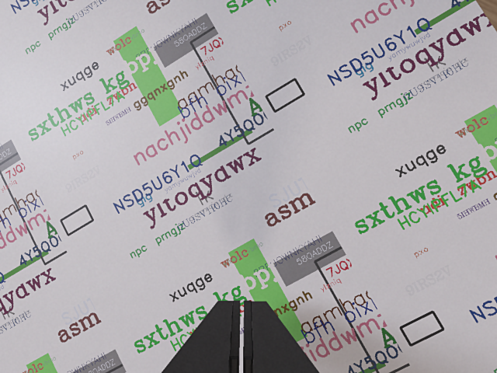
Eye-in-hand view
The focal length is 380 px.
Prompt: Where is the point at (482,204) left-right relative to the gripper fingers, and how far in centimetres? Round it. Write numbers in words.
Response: Right by seven centimetres.

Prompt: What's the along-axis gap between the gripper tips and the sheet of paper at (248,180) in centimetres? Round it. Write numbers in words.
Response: Two centimetres.

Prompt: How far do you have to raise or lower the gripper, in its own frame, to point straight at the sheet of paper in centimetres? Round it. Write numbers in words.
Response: Up by three centimetres.

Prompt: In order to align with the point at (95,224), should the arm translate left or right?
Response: Left.

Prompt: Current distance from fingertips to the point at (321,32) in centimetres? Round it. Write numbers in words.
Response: Nine centimetres.

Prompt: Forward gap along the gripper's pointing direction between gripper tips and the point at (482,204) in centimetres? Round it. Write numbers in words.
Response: One centimetre.

